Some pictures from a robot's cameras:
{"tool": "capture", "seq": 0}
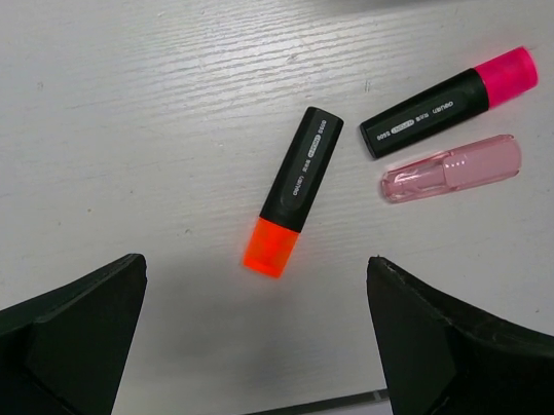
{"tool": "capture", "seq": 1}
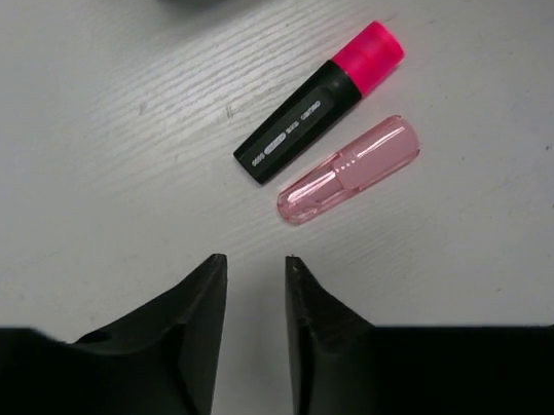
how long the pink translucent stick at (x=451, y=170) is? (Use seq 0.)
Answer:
Around 3.4 inches, longest side.
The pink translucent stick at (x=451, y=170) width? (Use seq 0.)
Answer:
I'd put it at 1.0 inches.
